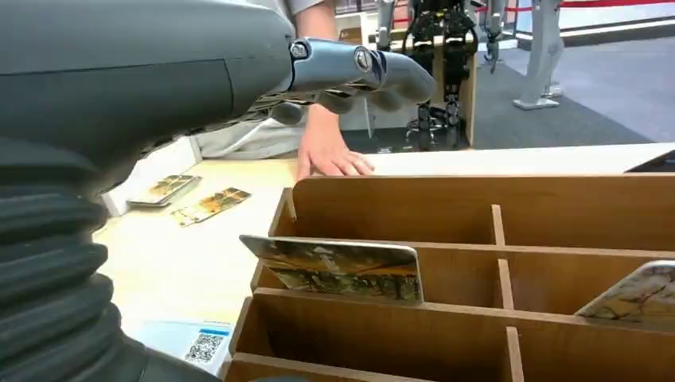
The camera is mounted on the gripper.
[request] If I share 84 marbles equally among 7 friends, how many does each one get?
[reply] Each friend gets 12 marbles.
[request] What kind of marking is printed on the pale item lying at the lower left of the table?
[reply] A black-and-white QR code
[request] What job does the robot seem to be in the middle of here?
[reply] It seems to be sorting picture cards into the compartments of a wooden organizer.
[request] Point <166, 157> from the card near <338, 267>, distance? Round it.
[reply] 47 cm
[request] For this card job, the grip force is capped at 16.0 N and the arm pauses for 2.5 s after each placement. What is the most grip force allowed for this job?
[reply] The grip force may go up to 16.0 N.
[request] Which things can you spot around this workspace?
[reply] I can see a dark robotic hand, a divided wooden box, several printed cards, a person's hand on the table and some robotic equipment in the background.
